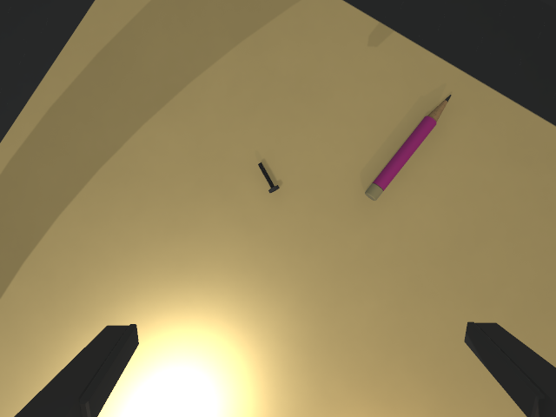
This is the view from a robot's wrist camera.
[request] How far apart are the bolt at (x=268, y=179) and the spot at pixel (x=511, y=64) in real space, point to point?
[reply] approximately 136.9 cm
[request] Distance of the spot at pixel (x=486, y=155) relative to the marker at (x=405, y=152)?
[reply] approximately 9.1 cm
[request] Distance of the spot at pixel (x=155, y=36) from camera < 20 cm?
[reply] no
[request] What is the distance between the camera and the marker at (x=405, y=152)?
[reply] approximately 36.5 cm
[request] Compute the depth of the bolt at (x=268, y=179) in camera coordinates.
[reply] approximately 37.7 cm
